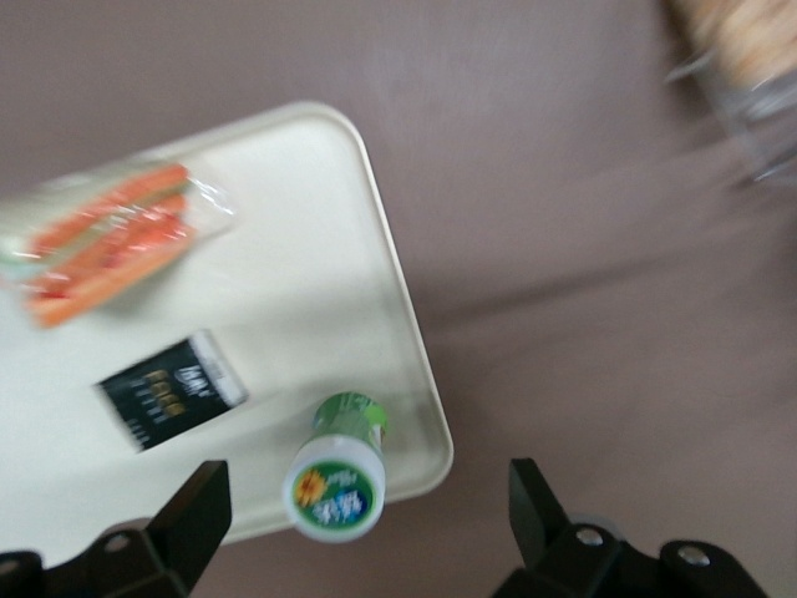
The longest measurement of the gum is around 9.3 cm.
The tray has a depth from the camera of 31.4 cm.
The gum measures 4.9 cm across.
From the lens, the gum is about 25.0 cm away.
